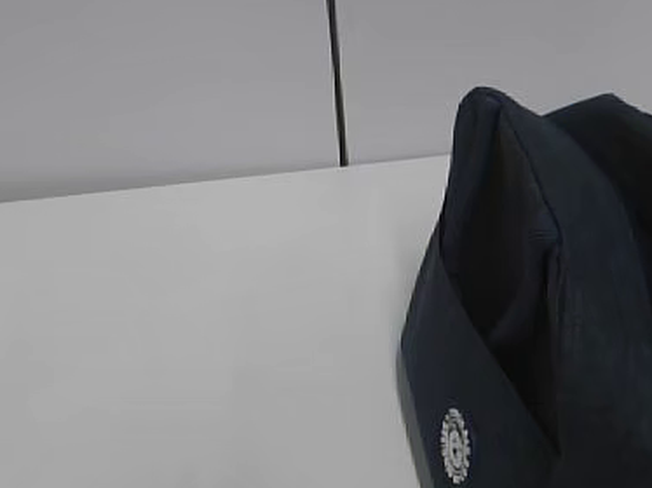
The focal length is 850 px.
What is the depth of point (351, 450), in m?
0.467
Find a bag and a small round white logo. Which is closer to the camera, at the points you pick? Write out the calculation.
Bag: at (597, 330), depth ≈ 29.6 cm
Small round white logo: at (454, 431), depth ≈ 40.2 cm
Depths: 29.6 < 40.2
Closer: bag
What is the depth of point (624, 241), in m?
0.317
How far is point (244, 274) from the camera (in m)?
0.574
